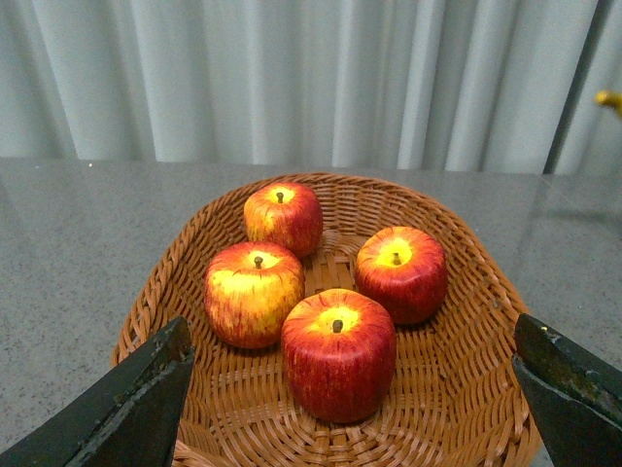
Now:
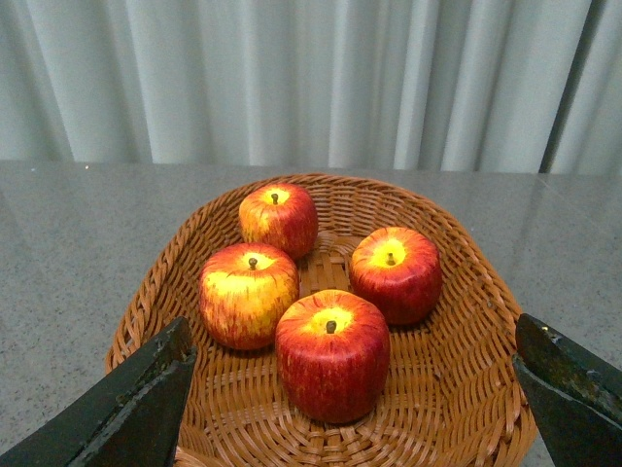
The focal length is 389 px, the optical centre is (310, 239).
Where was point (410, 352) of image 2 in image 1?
[415, 352]
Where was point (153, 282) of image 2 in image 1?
[158, 280]
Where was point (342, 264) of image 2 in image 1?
[347, 263]
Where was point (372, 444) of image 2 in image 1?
[378, 444]
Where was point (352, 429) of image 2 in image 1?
[358, 429]
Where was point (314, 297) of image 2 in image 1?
[320, 296]
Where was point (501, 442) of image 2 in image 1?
[510, 443]
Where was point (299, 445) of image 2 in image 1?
[305, 444]
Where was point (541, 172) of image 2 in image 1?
[545, 173]
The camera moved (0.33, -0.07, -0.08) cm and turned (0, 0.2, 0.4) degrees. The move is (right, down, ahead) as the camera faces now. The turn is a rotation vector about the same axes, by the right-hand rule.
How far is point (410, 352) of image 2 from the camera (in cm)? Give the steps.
In image 1: (415, 352)
Lens distortion: small
With the camera's turn undone = (415, 352) rotated by (0, -0.2, -0.4) degrees = (414, 351)
Disparity in x = 414 − 410 = 4 px, too small to triangulate
Depth by eye ≈ 27.7 cm
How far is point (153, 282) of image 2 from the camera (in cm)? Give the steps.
In image 1: (158, 280)
Lens distortion: small
With the camera's turn undone = (158, 280) rotated by (0, -0.2, -0.4) degrees = (157, 281)
Disparity in x = 157 − 153 = 4 px, too small to triangulate
Depth by eye ≈ 25.7 cm
